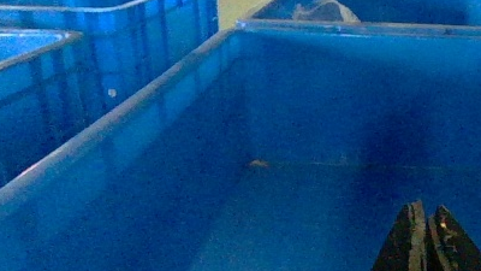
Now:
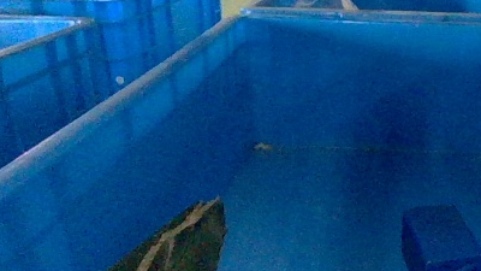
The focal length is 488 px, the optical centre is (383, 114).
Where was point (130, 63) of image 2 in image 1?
[123, 75]
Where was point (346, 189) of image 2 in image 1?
[345, 210]
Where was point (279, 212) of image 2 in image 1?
[274, 235]
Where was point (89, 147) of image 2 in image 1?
[65, 184]
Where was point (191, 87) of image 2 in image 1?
[182, 108]
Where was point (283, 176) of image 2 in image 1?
[279, 195]
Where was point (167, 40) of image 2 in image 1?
[161, 51]
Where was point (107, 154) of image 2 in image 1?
[86, 189]
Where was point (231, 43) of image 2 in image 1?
[225, 59]
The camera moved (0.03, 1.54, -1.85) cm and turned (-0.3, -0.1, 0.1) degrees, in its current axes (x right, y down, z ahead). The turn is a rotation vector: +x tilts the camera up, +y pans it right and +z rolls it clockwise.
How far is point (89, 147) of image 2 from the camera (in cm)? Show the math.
Same point in image 1: (65, 184)
Lens distortion: small
Corrected for the turn = (65, 184) rotated by (0.3, 0.1, -0.1) degrees = (67, 182)
Disparity in y = 182 - 147 = 35 px
Pixels from centre = 182 - 114 = 68 px
Depth = (focal length × move down - pixels from centre × move ahead) / disparity = (488 × 1.54 - 68 × (-1.85)) / 35 = (751.52 - (-125.8)) / 35 = 877.32 / 35 = 25.1 cm
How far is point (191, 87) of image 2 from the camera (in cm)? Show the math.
Same point in image 1: (182, 108)
Lens distortion: small
Corrected for the turn = (182, 108) rotated by (0.3, 0.1, -0.1) degrees = (183, 106)
Disparity in y = 106 - 87 = 19 px
Pixels from centre = 106 - 114 = -8 px
Depth = (focal length × move down - pixels from centre × move ahead) / disparity = (488 × 1.54 - (-8) × (-1.85)) / 19 = (751.52 - 14.8) / 19 = 736.72 / 19 = 38.8 cm
